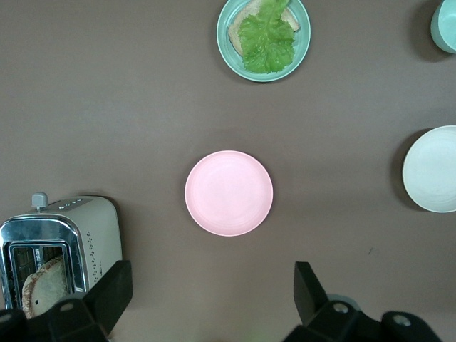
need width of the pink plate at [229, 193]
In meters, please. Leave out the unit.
0.201
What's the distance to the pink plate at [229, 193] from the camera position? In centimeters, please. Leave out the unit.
64.1
